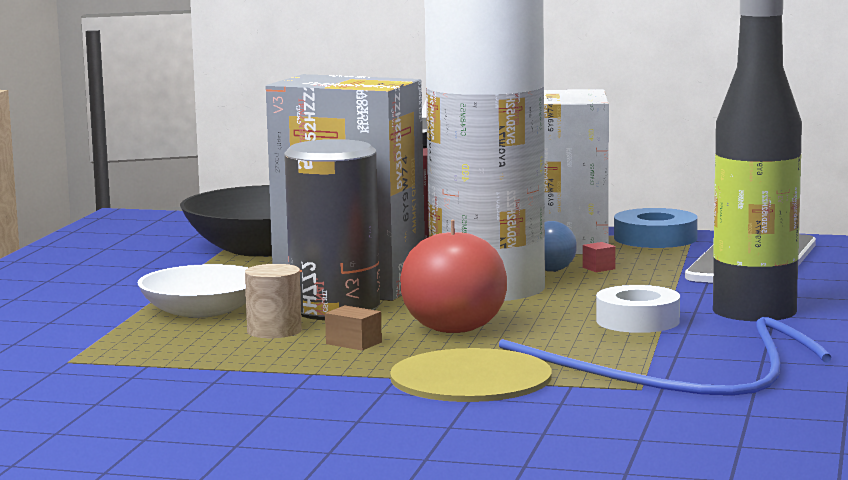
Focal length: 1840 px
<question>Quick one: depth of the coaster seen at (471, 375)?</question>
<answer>1.17 m.</answer>
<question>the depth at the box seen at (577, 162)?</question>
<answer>1.49 m.</answer>
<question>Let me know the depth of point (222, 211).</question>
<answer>1.58 m.</answer>
